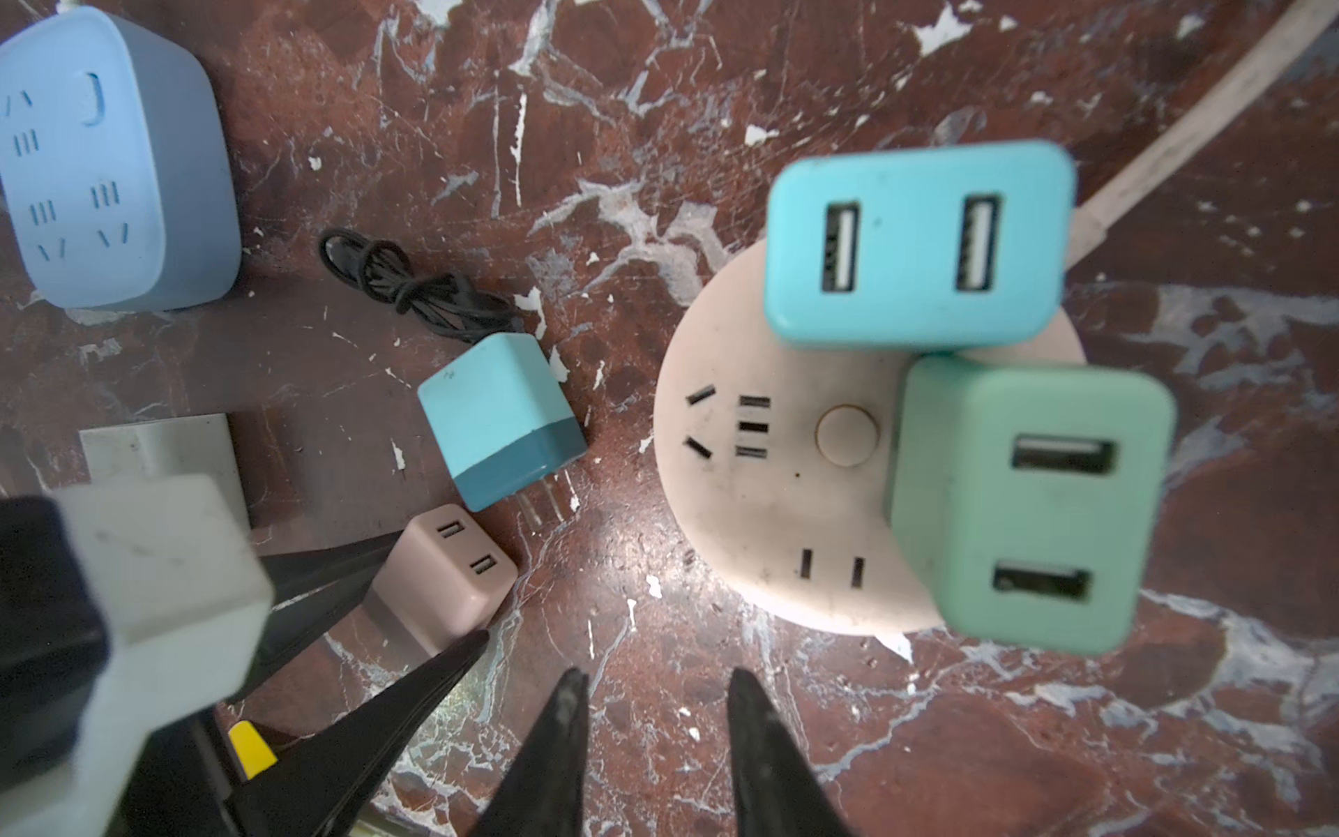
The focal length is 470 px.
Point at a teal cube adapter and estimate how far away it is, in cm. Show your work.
Position in the image: (1025, 489)
Edge pixels: (1004, 641), (1045, 366)
Apparent span = sqrt((1045 - 1004)^2 + (641 - 366)^2) = 278 px
Physical span ≈ 4.0 cm
Distance from the camera = focal length * physical span / apparent span = 470 * 4.0 / 278 = 6.8 cm
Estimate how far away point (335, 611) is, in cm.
18.0
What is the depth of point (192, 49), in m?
0.196
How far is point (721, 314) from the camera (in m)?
0.122
